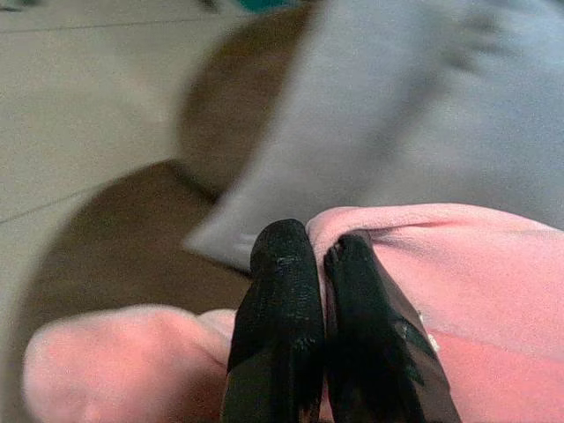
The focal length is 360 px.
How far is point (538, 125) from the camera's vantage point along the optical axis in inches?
8.38

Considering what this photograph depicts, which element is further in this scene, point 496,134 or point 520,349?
point 496,134

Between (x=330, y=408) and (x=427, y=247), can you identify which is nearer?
(x=330, y=408)

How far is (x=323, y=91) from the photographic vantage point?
0.338 m

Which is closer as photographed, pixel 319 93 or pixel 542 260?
pixel 542 260

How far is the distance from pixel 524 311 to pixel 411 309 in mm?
49

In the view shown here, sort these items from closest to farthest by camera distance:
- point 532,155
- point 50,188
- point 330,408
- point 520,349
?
point 330,408
point 520,349
point 532,155
point 50,188

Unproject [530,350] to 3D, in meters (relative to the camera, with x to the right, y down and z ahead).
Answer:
(0.064, 0.036, 0.092)

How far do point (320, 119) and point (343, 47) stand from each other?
0.066m

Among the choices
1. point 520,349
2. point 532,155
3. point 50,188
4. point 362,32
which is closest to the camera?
point 520,349

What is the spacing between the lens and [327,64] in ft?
1.089

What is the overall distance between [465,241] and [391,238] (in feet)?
0.068

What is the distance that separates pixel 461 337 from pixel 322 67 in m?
0.294

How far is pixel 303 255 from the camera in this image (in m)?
0.075

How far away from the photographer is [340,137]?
13.28 inches

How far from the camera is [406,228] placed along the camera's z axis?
0.315ft

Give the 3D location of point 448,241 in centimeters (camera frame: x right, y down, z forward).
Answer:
(4.4, 0.8, 9.6)

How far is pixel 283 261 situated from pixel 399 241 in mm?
38

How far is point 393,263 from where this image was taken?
9.5 cm

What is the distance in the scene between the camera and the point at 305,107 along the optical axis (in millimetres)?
354

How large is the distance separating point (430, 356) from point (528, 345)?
51 millimetres

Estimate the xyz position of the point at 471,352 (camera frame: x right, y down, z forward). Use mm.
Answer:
(50, 37, 94)

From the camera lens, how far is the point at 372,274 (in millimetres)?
69
